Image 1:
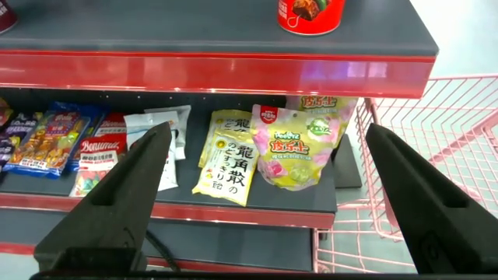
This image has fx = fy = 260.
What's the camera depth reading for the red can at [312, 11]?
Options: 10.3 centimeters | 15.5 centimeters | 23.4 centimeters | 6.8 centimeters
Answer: 23.4 centimeters
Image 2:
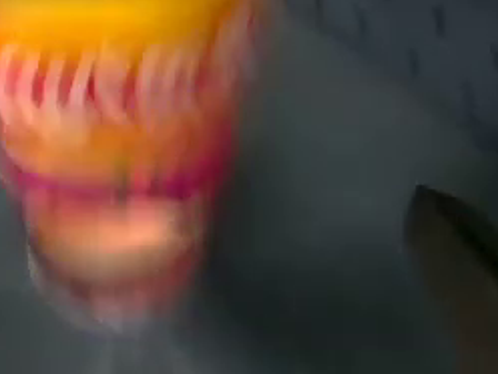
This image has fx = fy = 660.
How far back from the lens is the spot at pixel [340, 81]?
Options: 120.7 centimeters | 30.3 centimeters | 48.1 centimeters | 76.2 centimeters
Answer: 30.3 centimeters
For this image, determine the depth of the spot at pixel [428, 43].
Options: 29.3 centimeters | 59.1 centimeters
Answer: 29.3 centimeters
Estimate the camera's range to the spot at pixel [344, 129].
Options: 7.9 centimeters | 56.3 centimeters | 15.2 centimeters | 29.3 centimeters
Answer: 29.3 centimeters
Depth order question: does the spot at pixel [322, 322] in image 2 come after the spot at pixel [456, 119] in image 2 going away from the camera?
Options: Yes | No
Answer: No
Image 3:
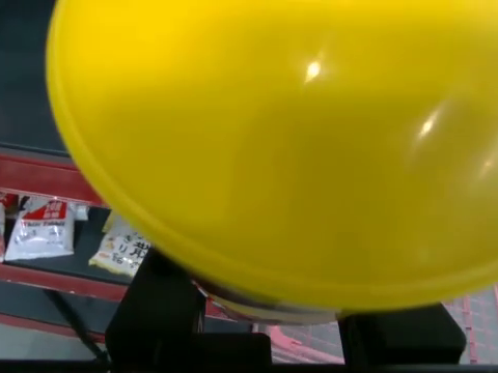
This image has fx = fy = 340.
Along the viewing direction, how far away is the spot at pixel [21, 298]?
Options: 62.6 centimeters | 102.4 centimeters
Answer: 102.4 centimeters
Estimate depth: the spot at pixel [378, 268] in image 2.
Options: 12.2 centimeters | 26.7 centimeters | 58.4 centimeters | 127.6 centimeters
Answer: 26.7 centimeters
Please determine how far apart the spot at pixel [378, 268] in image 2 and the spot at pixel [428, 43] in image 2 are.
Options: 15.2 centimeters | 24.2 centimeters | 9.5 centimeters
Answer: 9.5 centimeters
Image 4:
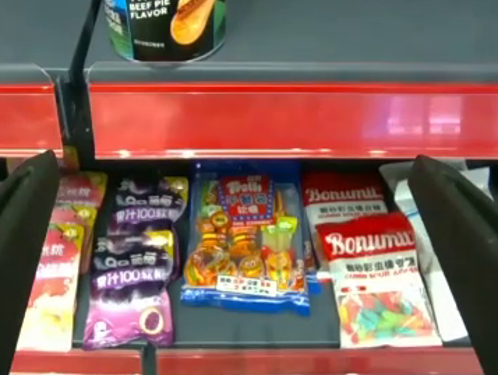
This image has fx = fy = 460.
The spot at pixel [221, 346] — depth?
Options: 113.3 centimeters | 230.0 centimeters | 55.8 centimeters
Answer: 55.8 centimeters
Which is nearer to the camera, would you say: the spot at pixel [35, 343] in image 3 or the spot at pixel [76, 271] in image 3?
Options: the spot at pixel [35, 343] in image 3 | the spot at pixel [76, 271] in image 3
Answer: the spot at pixel [76, 271] in image 3
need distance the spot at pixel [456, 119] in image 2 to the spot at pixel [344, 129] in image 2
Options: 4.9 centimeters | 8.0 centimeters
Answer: 4.9 centimeters
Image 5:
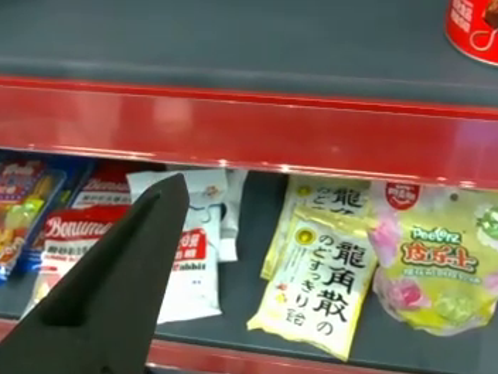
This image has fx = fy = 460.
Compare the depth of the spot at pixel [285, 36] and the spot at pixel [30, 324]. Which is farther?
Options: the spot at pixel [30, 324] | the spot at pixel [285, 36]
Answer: the spot at pixel [285, 36]
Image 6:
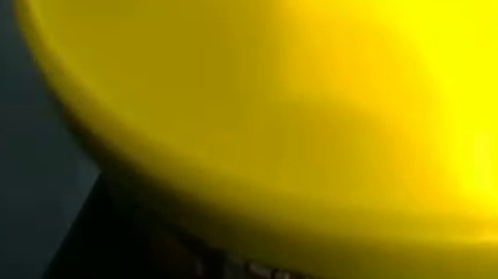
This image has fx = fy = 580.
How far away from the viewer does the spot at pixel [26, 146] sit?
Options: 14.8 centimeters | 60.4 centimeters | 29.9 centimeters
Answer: 29.9 centimeters
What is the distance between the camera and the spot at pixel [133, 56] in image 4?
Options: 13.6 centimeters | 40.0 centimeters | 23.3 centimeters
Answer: 23.3 centimeters
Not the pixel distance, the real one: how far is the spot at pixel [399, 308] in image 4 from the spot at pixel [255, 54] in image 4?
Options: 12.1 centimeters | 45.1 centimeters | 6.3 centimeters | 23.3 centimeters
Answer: 45.1 centimeters
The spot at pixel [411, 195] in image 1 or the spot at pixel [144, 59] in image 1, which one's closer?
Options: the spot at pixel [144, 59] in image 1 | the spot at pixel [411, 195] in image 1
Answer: the spot at pixel [411, 195] in image 1
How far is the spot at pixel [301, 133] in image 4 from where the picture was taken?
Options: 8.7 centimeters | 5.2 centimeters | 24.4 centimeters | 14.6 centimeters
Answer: 24.4 centimeters
